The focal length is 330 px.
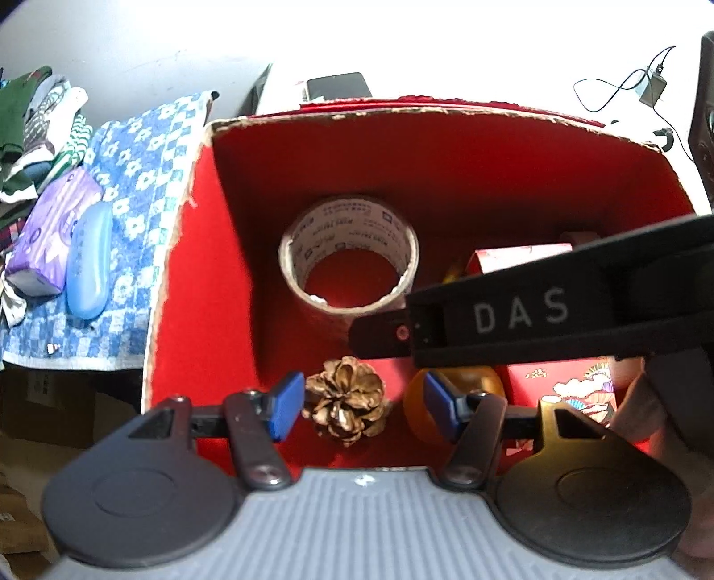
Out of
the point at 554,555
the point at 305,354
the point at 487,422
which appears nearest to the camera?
the point at 554,555

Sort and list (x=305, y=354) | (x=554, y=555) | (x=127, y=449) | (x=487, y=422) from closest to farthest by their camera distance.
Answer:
(x=554, y=555), (x=127, y=449), (x=487, y=422), (x=305, y=354)

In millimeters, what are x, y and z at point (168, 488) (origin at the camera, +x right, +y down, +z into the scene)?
(-38, 37, 48)

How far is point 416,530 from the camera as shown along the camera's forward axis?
46 mm

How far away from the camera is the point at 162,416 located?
0.08 metres

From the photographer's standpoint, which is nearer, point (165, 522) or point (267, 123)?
point (165, 522)

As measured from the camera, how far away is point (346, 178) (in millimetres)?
196

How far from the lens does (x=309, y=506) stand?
0.05 meters

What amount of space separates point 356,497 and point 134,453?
0.05 m

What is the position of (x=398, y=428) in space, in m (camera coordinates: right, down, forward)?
(0.020, 0.081, 0.196)

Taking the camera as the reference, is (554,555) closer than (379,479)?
Yes

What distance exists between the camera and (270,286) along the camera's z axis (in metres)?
0.24

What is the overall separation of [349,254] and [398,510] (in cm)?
20.7

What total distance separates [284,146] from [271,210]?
54 mm

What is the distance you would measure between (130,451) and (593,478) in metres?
0.10

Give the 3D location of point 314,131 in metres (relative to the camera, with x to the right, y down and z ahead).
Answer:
(-0.027, -0.088, 0.162)

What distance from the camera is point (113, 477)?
47mm

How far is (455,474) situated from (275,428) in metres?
0.06

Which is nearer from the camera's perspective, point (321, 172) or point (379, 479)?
point (379, 479)

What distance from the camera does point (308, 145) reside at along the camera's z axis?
0.17 m

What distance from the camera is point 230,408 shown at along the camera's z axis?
0.09m

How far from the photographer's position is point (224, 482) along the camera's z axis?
5.3 cm
